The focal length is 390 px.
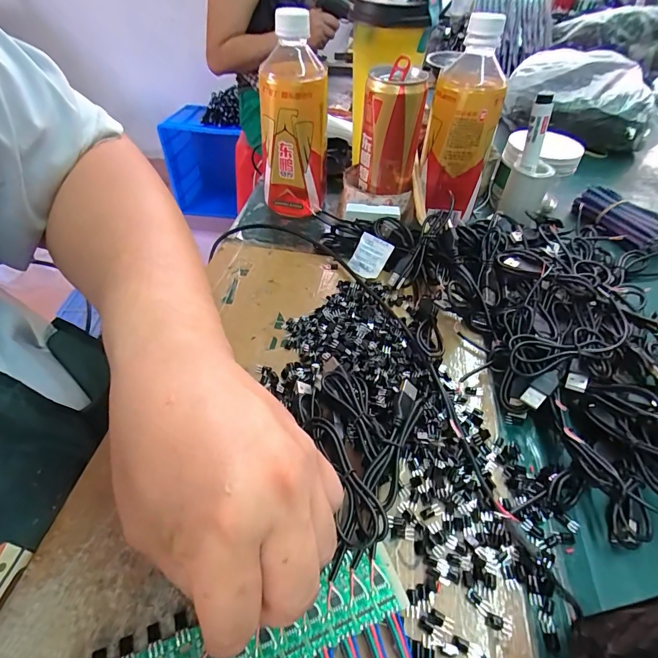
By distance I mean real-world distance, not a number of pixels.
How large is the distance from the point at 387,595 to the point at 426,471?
0.073 metres

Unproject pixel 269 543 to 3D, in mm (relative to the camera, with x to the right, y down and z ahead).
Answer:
(-22, 79, 143)

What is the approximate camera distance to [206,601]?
0.133 metres

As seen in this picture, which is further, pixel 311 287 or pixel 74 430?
pixel 311 287

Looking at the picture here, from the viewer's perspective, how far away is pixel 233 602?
135mm

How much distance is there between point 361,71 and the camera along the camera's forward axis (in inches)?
16.46

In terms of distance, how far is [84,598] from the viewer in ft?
0.644

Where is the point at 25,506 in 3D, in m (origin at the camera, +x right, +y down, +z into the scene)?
(-0.160, 0.093, 0.204)

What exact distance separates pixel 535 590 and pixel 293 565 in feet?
0.469

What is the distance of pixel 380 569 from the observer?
0.658 ft

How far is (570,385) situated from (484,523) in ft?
0.393

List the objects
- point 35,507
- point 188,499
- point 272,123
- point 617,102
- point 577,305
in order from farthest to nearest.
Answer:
1. point 617,102
2. point 272,123
3. point 577,305
4. point 35,507
5. point 188,499

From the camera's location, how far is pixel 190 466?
13.9 centimetres

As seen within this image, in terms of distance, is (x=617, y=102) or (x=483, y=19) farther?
(x=617, y=102)

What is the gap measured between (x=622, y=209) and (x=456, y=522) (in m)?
0.416

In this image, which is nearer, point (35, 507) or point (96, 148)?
point (35, 507)

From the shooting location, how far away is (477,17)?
1.128 ft

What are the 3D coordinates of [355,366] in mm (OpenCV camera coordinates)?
(20, 28, 286)

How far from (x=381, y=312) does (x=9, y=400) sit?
0.256 meters

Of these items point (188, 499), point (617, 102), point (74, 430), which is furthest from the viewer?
point (617, 102)

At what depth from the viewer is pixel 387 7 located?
384 mm

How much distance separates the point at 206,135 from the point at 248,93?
0.634 m

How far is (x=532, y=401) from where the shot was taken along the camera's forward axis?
258 mm
